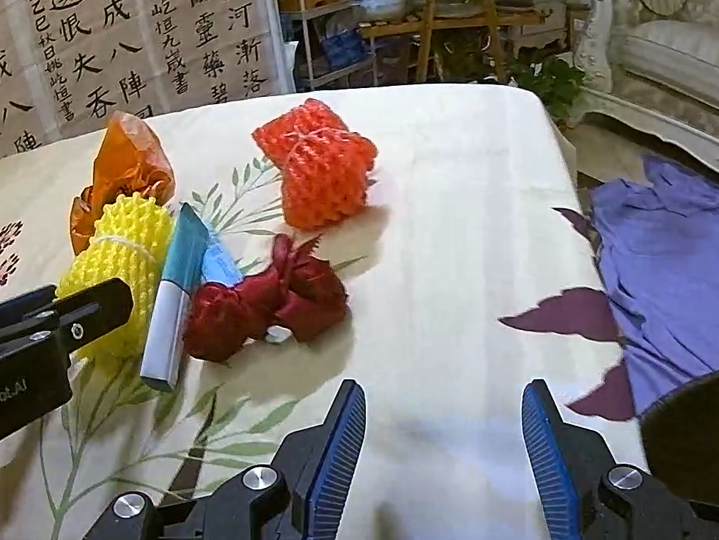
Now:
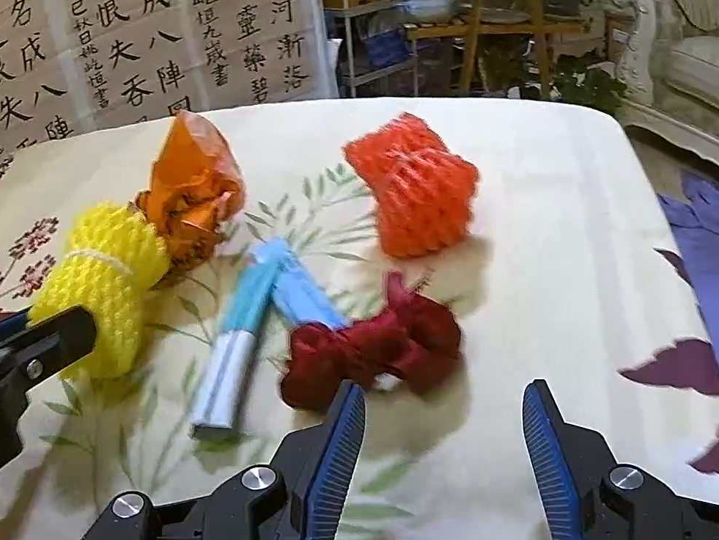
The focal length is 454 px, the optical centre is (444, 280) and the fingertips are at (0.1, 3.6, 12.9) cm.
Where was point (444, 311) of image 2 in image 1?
[325, 266]
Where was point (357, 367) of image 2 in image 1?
[247, 319]
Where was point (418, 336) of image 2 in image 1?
[299, 288]
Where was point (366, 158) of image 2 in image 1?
[271, 140]
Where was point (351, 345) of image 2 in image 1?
[241, 299]
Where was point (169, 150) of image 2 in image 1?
[107, 147]
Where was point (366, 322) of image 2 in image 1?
[253, 278]
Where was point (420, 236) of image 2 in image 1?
[318, 207]
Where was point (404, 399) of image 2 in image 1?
[293, 349]
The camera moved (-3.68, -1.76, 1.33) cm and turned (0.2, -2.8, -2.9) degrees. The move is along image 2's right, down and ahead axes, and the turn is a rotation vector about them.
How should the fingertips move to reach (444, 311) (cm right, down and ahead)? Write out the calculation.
In image 1: (325, 266)
Lens distortion: small
Without the rotation = (325, 266) rotated by (-0.2, 2.8, 2.9) degrees = (349, 262)
Parallax in x = 349 − 444 = -95 px
Pixels from centre = 349 − 444 = -95 px
Depth = (focal length × move right − pixels from centre × move ahead) ÷ parallax = (454 × (-3.68) − (-95) × 1.33) ÷ (-95) = (-1670.72 − (-126.35)) ÷ (-95) = -1544.37 ÷ (-95) = 16.3 cm
Right of the camera = (x − centre x) × depth ÷ focal length = (444 − 444) × 16.3 ÷ 454 = 0.0 cm
Down from the camera = (y − centre y) × depth ÷ focal length = (311 − 280) × 16.3 ÷ 454 = 1.1 cm
Offset = (right, down, depth) − fingertips = (0.0, 1.1, 16.3) − (0.1, 3.6, 12.9) = (-0.1, -2.5, 3.4) cm
Between the fingers? no
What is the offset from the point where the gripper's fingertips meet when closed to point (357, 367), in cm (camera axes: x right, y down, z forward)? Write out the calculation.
In image 1: (247, 319)
Lens distortion: too large to triangulate
Estimated depth ≈ 14.4 cm
Right of the camera = (x − centre x) × depth ÷ focal length = (357 − 444) × 14.4 ÷ 454 = -2.8 cm
Down from the camera = (y − centre y) × depth ÷ focal length = (367 − 280) × 14.4 ÷ 454 = 2.8 cm
Offset = (right, down, depth) − fingertips = (-2.8, 2.8, 14.4) − (0.1, 3.6, 12.9) = (-2.9, -0.8, 1.5) cm
Between the fingers? no
